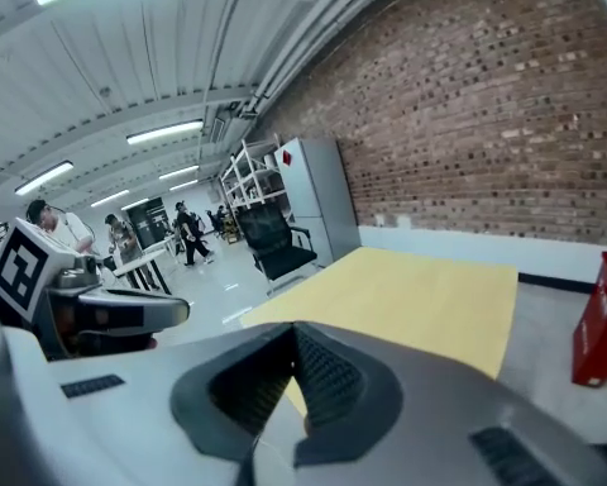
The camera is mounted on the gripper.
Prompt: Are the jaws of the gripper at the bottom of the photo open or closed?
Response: Closed, or very nearly so

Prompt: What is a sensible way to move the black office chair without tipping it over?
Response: Hold it firmly by the backrest or armrests and move it slowly.

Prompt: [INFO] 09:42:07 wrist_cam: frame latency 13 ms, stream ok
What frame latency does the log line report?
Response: 13 ms

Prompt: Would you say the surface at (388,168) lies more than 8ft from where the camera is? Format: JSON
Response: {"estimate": false}

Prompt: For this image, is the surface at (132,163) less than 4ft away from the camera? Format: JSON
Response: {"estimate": false}

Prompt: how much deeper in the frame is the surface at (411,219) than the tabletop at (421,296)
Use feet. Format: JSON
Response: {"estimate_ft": 4}

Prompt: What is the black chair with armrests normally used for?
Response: Sitting on

